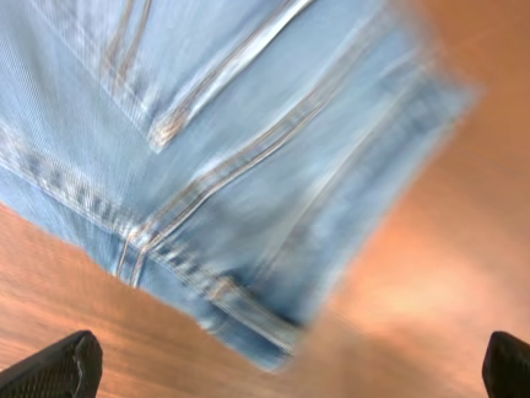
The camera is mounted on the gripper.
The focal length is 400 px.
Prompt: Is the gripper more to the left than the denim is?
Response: no

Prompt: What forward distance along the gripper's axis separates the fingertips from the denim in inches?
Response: 5

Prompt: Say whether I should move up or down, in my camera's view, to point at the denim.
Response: up

